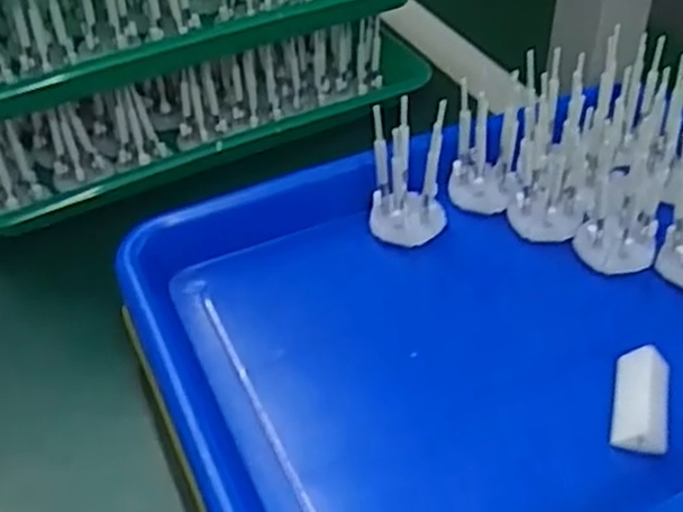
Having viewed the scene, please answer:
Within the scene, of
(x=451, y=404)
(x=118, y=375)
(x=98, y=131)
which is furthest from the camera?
(x=118, y=375)

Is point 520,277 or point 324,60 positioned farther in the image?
point 324,60

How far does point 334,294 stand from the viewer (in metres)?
0.41

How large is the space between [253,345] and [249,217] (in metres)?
0.07

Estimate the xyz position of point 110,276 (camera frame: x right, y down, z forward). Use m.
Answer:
(-0.169, 0.015, 0.605)

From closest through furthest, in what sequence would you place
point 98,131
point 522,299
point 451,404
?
point 451,404 → point 522,299 → point 98,131

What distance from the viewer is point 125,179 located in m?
0.51

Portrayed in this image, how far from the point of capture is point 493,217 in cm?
43.7

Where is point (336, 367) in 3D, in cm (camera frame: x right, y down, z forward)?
(-0.2, 5.1, 37.4)

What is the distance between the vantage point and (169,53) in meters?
0.48

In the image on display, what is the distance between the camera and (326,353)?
37.9cm

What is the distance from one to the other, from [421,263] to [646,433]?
14.2cm

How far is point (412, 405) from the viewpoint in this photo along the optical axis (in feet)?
1.18

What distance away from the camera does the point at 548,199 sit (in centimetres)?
41.3

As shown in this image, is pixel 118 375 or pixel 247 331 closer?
pixel 247 331

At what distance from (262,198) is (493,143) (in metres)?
0.14

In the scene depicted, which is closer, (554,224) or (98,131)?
(554,224)

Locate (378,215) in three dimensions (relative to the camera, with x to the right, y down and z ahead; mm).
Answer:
(19, -22, 430)

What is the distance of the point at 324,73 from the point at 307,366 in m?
0.28

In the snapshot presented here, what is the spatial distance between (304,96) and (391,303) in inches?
9.25

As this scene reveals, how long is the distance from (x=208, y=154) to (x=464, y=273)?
0.20m

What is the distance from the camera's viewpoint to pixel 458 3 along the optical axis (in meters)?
1.40

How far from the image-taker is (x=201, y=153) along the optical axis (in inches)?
20.87
